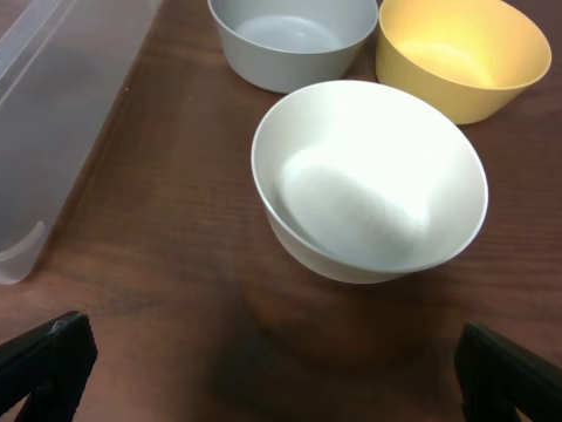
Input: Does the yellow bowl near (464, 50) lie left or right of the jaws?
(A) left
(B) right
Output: (B) right
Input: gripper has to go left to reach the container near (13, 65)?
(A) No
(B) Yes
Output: (B) Yes
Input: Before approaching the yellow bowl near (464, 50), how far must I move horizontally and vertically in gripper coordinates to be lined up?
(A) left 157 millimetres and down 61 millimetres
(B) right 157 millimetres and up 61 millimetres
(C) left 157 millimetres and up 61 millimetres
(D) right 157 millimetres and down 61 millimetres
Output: (B) right 157 millimetres and up 61 millimetres
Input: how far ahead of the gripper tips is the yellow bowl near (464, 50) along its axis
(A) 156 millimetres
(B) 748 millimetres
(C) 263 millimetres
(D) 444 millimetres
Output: (C) 263 millimetres
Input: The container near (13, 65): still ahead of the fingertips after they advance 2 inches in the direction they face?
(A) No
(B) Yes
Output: (B) Yes
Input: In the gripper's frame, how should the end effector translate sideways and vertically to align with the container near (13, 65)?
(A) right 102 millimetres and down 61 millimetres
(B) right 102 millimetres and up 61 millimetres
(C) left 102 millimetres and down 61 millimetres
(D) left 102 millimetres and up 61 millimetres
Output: (D) left 102 millimetres and up 61 millimetres
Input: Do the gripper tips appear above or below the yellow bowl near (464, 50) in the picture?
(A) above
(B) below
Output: (B) below
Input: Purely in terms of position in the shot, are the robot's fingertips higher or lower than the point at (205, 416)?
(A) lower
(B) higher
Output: (B) higher
